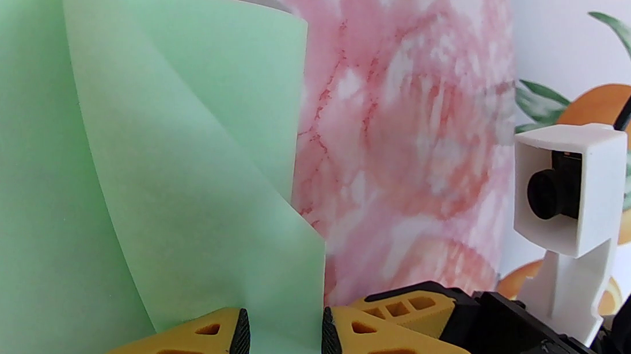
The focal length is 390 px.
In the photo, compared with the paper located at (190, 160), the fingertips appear lower.
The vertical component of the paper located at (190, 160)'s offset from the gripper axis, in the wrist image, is 42mm up.
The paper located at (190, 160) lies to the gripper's left.
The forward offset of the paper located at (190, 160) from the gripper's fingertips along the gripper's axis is 6mm.
